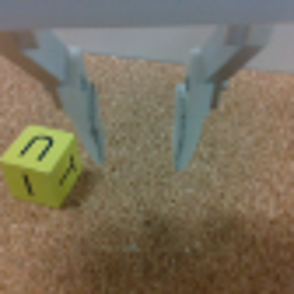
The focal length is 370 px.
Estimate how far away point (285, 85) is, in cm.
33.6
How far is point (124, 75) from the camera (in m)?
0.346
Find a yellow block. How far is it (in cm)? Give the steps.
Pixel: (43, 166)
Endpoints: (31, 200), (49, 129)
Span in pixels = √((49 - 31)² + (200 - 129)²) = 73 px
Physical span ≈ 4.6 cm
Depth = focal length · physical span / span in pixels = 370 · 4.6 / 73 = 23.3 cm
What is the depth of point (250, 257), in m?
0.212
